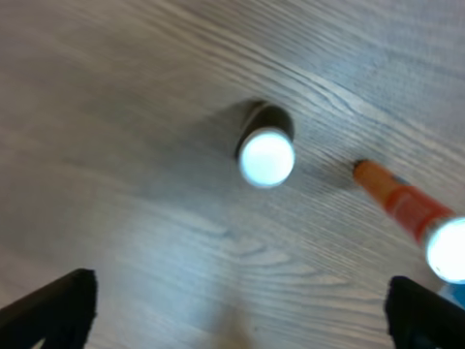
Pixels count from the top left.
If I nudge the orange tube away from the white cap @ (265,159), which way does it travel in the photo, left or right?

right

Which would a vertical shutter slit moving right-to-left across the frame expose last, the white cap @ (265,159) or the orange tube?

the white cap

